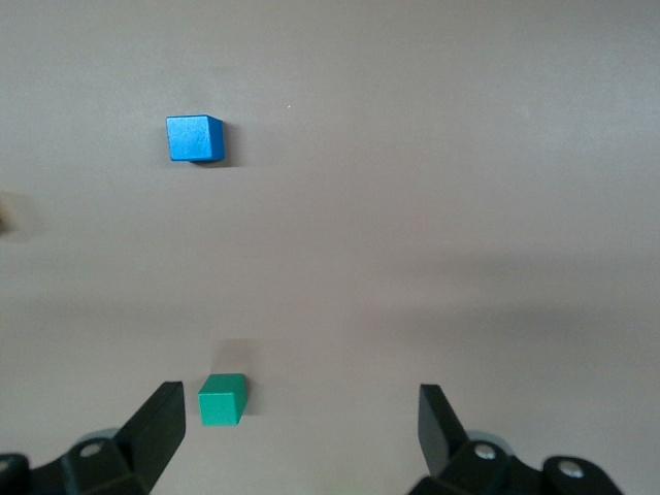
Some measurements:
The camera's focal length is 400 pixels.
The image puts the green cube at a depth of 52.0 centimetres.
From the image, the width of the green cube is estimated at 6.2 centimetres.
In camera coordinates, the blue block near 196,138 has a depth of 44.8 centimetres.
